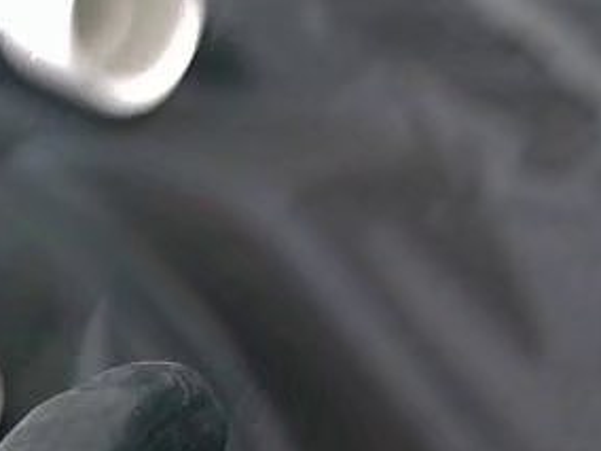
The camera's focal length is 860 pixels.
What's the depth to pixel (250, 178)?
25.1 cm.
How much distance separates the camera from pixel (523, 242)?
21.9 cm.
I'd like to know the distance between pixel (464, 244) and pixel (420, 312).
3.1 cm.
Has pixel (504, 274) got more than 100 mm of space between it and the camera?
Yes.
